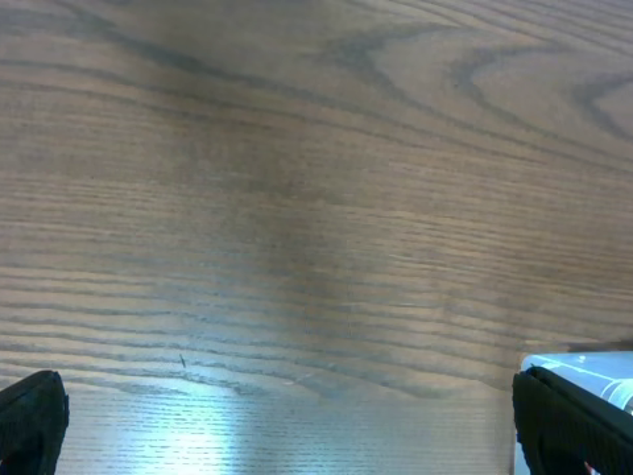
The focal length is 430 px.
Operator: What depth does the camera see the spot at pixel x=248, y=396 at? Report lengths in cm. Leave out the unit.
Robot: 30.7
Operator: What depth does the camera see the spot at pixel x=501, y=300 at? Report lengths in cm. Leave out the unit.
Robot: 34.6
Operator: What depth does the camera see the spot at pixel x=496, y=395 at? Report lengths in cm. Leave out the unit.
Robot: 34.5
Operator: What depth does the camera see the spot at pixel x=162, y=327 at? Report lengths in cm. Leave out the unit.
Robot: 29.5
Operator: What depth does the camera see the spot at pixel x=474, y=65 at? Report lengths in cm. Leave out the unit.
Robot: 34.2
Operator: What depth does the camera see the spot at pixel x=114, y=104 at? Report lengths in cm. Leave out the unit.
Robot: 29.0
